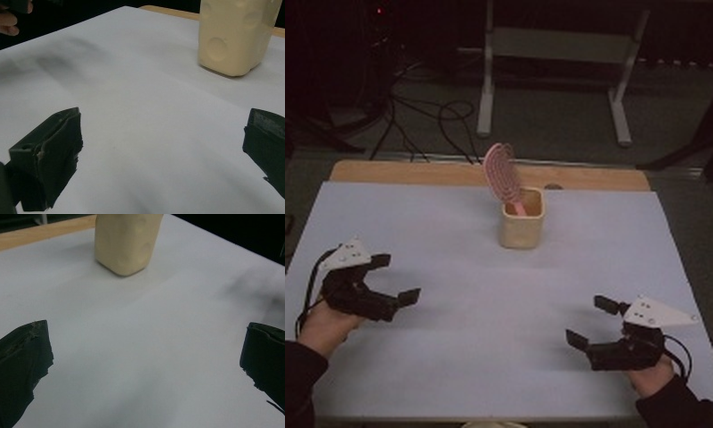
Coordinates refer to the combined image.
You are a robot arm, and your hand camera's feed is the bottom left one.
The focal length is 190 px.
Give me the depth of the holder at <128, 241>.
A: 10.8 inches
B: 2.6 inches
C: 4.2 inches
D: 6.7 inches
=> A
What's the camera depth reading for the spot at <172, 297>?
A: 51.1 inches
B: 6.3 inches
C: 25.4 inches
D: 12.6 inches
=> D
Is the spot at <128, 294> nearer to the camera than the spot at <222, 391>, or the other way round?
A: the spot at <128, 294>
B: the spot at <222, 391>
=> B
